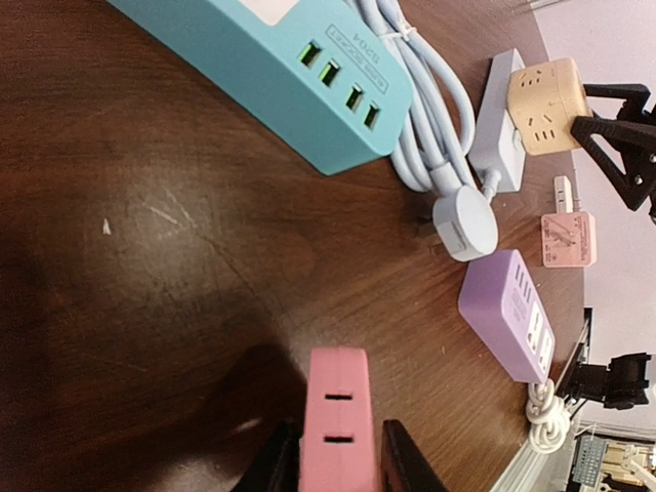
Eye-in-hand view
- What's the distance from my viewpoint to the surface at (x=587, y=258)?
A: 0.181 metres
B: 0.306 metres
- B
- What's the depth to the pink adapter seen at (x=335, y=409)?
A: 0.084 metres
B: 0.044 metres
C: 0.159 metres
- A
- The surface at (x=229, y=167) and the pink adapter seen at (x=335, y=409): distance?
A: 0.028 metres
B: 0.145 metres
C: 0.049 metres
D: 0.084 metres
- D
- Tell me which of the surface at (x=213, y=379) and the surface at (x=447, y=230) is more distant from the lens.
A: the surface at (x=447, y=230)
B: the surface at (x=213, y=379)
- A
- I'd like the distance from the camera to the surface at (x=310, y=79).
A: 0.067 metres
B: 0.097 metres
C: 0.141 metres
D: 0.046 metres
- B
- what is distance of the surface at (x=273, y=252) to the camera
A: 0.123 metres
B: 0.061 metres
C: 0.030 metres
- A
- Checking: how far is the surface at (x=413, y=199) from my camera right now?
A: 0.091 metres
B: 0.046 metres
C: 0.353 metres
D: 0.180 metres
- D
